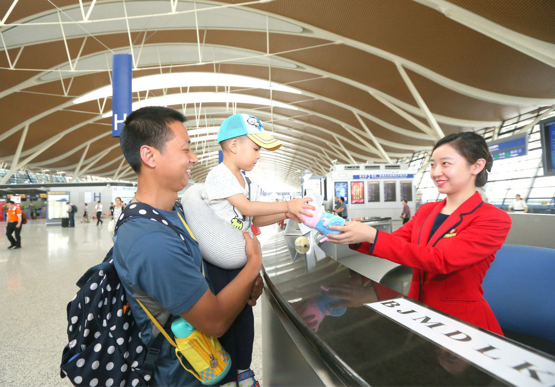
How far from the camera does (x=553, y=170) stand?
3475mm

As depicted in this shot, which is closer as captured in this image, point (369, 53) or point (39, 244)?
point (39, 244)

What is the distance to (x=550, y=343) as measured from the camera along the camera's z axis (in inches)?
71.9

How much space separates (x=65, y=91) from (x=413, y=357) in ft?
71.9

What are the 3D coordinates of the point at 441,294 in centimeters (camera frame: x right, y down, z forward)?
(86, 53, 167)

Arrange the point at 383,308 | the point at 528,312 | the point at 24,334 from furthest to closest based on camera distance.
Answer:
1. the point at 24,334
2. the point at 528,312
3. the point at 383,308

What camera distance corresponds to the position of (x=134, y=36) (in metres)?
15.3

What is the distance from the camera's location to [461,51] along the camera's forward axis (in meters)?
13.0

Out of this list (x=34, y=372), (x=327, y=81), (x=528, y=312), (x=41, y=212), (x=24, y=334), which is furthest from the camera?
(x=41, y=212)

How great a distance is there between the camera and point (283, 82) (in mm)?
20812

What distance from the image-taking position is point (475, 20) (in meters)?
10.4

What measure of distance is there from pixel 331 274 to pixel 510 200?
20923mm

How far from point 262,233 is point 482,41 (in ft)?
38.7

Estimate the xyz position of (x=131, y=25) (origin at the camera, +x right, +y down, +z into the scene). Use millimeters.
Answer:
(-6465, -7420, 14125)

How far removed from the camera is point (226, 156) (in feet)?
6.43

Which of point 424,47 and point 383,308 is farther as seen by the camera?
point 424,47

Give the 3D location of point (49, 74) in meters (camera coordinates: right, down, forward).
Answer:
(-12.39, -6.48, 17.33)

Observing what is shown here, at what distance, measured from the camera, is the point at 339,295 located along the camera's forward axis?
4.17 ft

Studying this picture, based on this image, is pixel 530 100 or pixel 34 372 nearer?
pixel 34 372

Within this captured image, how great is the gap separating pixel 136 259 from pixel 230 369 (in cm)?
80

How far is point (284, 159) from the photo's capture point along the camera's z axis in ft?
176

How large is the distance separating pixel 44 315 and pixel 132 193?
2721cm

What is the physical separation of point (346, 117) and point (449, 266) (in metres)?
24.9
